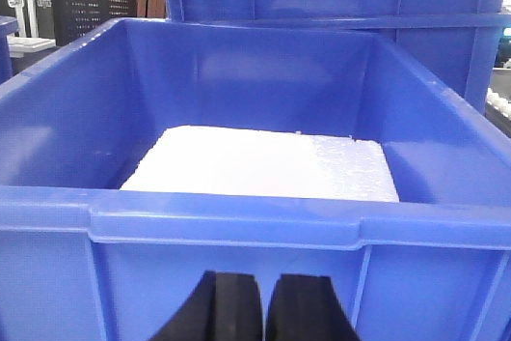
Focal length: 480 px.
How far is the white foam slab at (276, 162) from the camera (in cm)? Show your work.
Physical span ≈ 25.7 cm
Endpoints: (143, 157), (388, 167)
Span in pixels = √((388 - 143)² + (167 - 157)²) = 245 px
Depth = focal length · physical span / span in pixels = 480 · 25.7 / 245 = 50.4 cm
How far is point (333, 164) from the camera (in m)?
0.492
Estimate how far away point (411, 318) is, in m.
0.269
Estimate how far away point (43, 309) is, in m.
0.263
